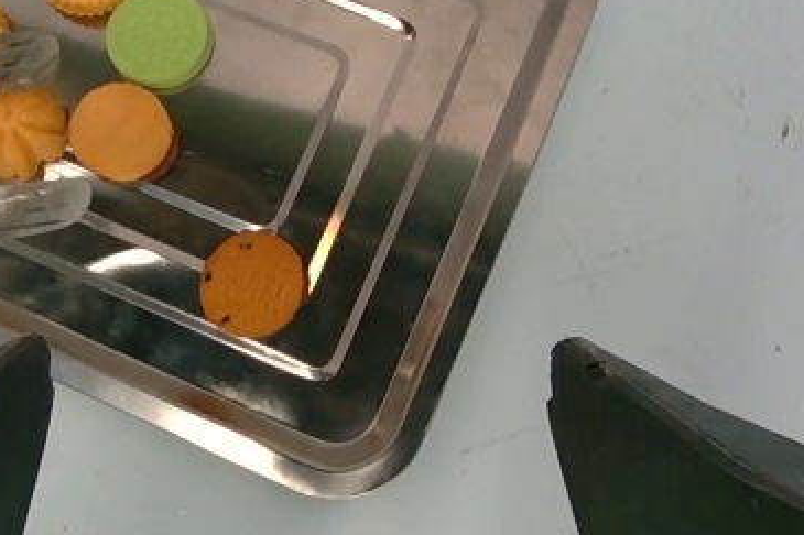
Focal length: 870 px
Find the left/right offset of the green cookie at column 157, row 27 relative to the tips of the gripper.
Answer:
Left by 2.4 in.
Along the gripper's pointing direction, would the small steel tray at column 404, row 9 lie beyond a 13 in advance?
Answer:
No.
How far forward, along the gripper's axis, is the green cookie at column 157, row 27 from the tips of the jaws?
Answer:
8.8 in.
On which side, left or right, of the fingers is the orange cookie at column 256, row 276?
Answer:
Left.
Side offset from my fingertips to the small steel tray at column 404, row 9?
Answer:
Right by 1.7 in.
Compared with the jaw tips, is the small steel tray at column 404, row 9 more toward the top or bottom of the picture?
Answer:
Top.
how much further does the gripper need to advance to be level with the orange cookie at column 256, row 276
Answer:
5.1 in.
